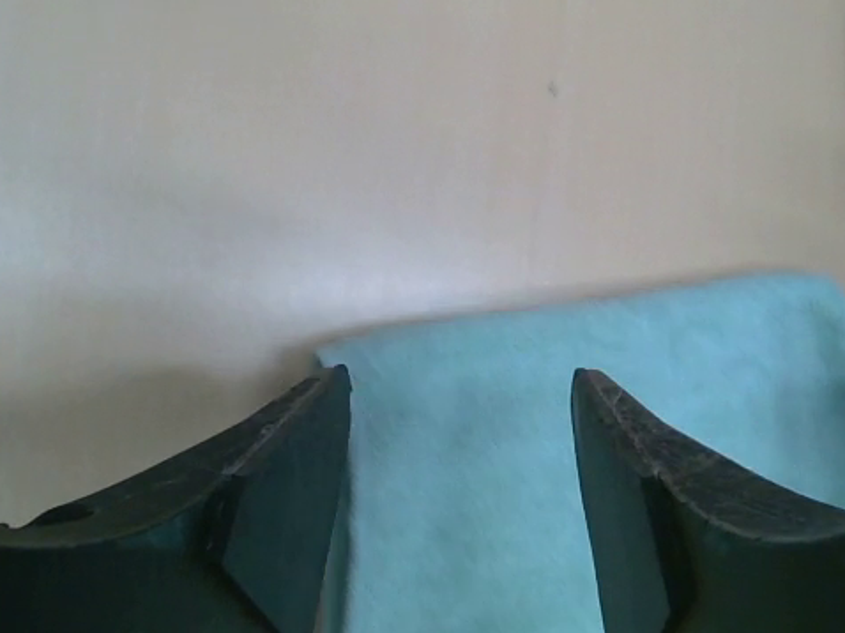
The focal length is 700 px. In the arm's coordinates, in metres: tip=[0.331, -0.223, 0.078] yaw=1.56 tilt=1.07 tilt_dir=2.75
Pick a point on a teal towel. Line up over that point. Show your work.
Teal towel: at (713, 386)
Where the gripper would land: (359, 363)
Offset right in the image ~ 0.153 m
Offset up in the image ~ -0.014 m
Image right, in the arm's axes = (cos(yaw), sin(yaw)) = (cos(1.56), sin(1.56)) = (0.011, 1.000)
Image up, in the arm's axes = (-sin(yaw), cos(yaw)) = (-1.000, 0.011)
Move = offset right * image right + offset up * image up = 0.153 * (0.011, 1.000) + (-0.014) * (-1.000, 0.011) = (0.016, 0.153) m
Goal = tip + move = (0.331, -0.223) + (0.016, 0.153) = (0.347, -0.070) m
Distance to move = sqrt(0.016**2 + 0.153**2) = 0.154 m
Lined up already (within 0.02 m)? 0.154 >= 0.02, so no
